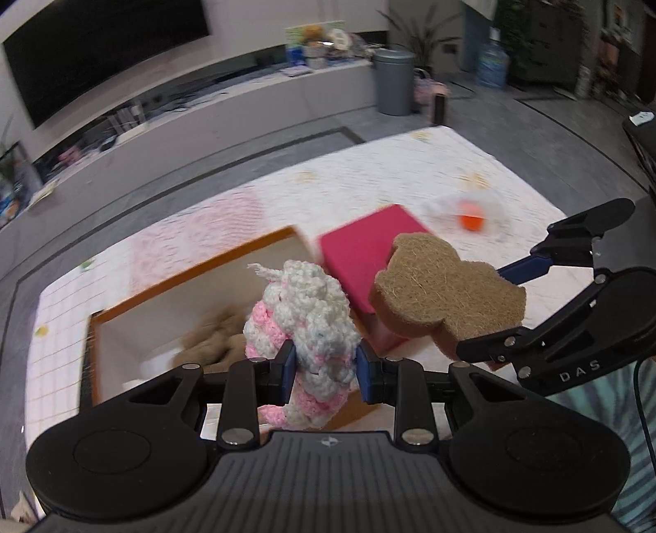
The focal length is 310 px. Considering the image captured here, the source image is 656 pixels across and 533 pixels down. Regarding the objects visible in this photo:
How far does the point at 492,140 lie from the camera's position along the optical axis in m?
1.373

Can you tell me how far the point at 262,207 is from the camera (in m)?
0.560

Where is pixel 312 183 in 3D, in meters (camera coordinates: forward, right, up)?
(0.590, -0.030, 0.163)

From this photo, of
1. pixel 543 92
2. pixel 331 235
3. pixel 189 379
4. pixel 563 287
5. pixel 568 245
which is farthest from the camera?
pixel 543 92

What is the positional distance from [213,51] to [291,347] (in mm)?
1817

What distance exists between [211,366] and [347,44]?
1902 millimetres

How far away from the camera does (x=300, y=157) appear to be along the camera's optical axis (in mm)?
1408

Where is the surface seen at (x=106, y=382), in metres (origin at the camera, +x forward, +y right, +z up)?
(0.265, -0.252, -0.130)

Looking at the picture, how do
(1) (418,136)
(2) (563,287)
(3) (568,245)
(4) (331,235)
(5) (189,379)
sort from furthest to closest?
1. (1) (418,136)
2. (2) (563,287)
3. (4) (331,235)
4. (3) (568,245)
5. (5) (189,379)

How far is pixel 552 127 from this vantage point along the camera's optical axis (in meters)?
1.490

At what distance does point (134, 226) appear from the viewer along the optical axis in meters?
1.259

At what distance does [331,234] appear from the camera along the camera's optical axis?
0.333 metres

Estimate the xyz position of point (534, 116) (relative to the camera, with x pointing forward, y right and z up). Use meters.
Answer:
(1.591, 1.428, 1.054)

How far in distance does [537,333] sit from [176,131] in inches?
67.15

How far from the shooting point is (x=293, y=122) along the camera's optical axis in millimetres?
1622

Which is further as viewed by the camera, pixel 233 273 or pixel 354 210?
pixel 354 210

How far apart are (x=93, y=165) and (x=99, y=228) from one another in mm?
351

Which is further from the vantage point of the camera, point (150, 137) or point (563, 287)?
point (150, 137)

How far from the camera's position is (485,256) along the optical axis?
42.4 centimetres

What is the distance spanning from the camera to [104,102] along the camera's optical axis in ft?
3.940

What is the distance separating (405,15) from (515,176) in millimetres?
1733

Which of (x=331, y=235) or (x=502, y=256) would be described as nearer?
(x=331, y=235)

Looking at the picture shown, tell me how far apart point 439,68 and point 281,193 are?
2140 mm
